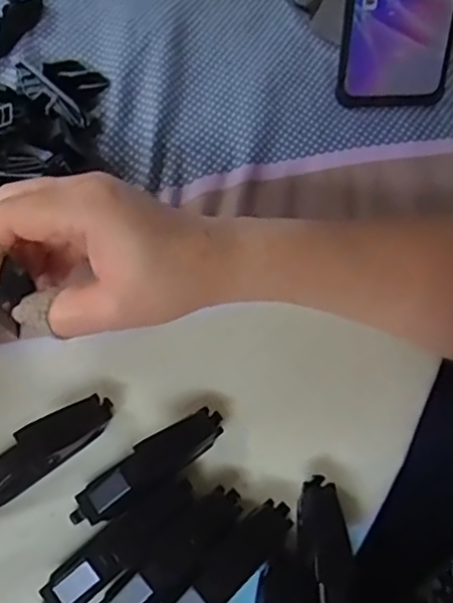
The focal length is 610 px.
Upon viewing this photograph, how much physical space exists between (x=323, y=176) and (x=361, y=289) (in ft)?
0.269

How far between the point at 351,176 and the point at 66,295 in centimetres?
21.5

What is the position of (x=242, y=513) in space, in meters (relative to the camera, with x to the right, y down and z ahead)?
(0.007, 0.098, 0.291)

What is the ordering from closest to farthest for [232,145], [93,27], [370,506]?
1. [370,506]
2. [232,145]
3. [93,27]

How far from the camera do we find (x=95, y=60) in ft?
1.415

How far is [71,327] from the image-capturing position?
10.29 inches

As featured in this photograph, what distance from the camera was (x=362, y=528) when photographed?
0.302m

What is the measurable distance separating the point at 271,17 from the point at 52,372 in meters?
0.333

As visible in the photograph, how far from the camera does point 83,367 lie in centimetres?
31.8

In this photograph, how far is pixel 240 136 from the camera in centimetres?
40.7

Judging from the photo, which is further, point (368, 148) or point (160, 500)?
point (368, 148)

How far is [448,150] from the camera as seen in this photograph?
417 mm

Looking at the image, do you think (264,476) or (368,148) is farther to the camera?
(368,148)

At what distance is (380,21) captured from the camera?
0.403 meters

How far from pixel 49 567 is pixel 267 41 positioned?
1.256 feet

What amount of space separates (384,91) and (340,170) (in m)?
0.081

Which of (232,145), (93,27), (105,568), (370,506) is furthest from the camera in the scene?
(93,27)

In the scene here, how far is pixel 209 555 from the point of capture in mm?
274

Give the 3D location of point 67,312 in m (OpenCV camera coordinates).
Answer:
(-0.068, 0.004, 0.261)

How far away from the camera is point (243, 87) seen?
432 mm

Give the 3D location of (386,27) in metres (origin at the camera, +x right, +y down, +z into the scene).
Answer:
(0.106, -0.182, 0.405)

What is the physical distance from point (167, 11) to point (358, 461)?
1.165 ft

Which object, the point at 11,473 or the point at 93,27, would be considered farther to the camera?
the point at 93,27
